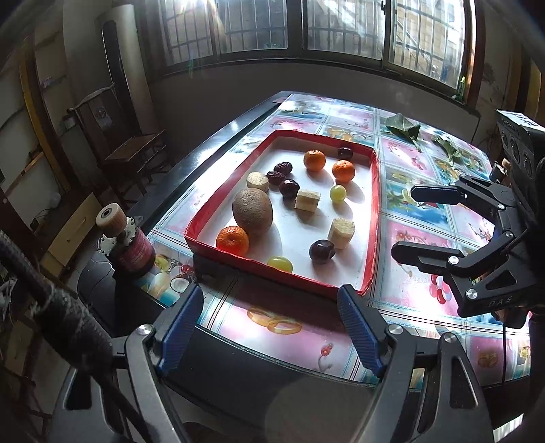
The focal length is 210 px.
After rotating this photo by 180 degrees, is the small orange located at (231,240) to the right or left of the dark cherry located at (322,249)? Answer in JSON.
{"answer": "right"}
In a frame centered on the dark cherry located at (322,249) with image x pointing right, is the x coordinate of the small orange located at (231,240) positive or negative? Answer in JSON.
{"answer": "negative"}
